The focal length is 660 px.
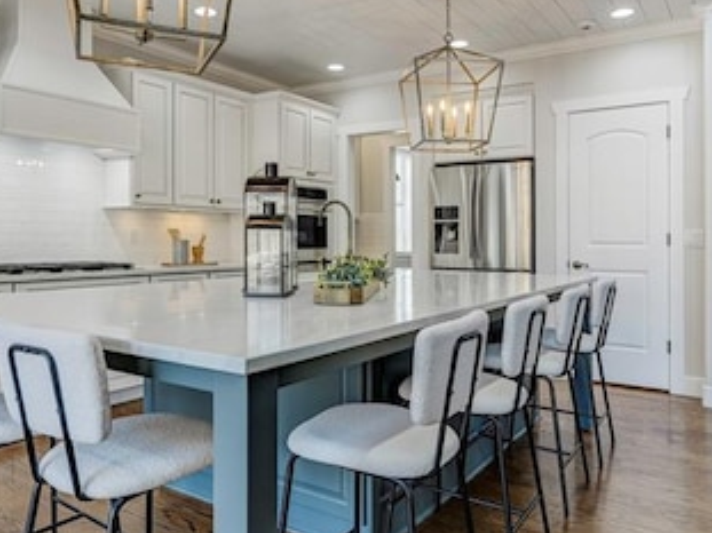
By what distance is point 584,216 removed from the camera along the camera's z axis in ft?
16.5

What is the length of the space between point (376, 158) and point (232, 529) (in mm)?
6106

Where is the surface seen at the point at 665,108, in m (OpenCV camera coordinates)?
(2.22, -1.14, 4.69)

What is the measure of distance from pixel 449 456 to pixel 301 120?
449 cm

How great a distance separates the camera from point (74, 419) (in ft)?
4.66

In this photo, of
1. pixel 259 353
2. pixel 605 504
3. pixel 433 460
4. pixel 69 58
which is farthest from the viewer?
pixel 69 58

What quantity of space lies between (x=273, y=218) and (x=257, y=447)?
1.17m

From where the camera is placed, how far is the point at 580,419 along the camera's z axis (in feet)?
12.4

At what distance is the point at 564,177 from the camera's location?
5095mm

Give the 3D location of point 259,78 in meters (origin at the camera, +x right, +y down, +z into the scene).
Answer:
(-0.91, -1.79, 6.13)

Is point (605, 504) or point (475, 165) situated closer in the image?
point (605, 504)

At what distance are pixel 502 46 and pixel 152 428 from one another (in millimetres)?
4383

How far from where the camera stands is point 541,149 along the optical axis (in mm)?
5193

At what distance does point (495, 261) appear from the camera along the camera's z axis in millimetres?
5404

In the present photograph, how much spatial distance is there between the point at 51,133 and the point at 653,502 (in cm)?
379

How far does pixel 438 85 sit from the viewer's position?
223 inches

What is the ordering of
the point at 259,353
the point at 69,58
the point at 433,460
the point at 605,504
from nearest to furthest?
the point at 259,353 < the point at 433,460 < the point at 605,504 < the point at 69,58

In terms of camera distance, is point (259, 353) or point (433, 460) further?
point (433, 460)

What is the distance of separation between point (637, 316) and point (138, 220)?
3.85 m

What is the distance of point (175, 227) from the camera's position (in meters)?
5.35

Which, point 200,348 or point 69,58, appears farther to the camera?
point 69,58

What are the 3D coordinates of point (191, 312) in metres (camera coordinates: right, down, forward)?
(-0.51, 0.14, 2.01)

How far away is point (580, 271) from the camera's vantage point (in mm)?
4974
